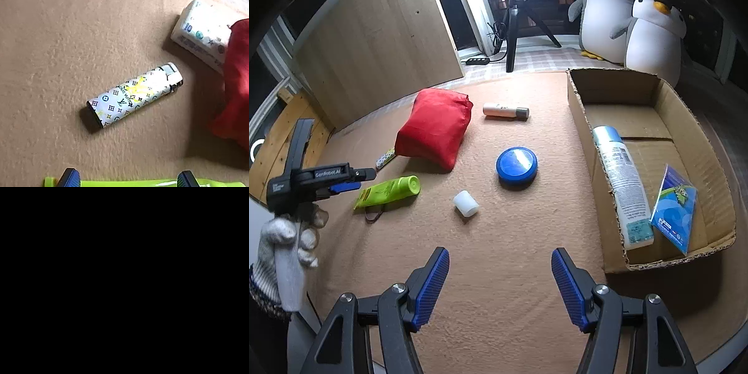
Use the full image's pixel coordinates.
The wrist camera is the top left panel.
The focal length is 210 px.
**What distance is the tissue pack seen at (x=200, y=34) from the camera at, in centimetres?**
20.7cm

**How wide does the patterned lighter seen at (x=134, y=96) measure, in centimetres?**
2.6cm

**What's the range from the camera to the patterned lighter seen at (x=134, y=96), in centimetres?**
18.0cm

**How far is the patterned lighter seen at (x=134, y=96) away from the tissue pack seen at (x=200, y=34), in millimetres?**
102mm

